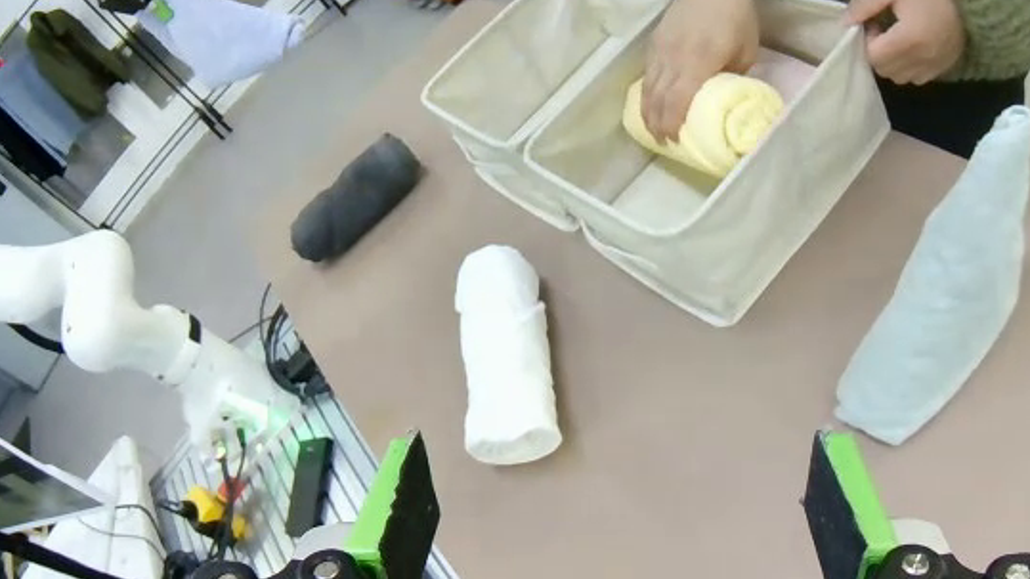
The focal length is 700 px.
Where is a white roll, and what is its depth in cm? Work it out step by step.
Position in the image: (503, 327)
Endpoints: (463, 357), (548, 351)
Apparent size = sqrt((548 - 463)^2 + (357 - 351)^2) = 85 px
Real size ≈ 8.0 cm
Depth = focal length * real size / apparent size = 700 * 8.0 / 85 = 65.9 cm
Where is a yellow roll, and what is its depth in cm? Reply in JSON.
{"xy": [732, 111], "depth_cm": 58.2}
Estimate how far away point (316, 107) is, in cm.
330.6
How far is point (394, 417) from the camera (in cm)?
72.3
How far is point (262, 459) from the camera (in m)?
0.982
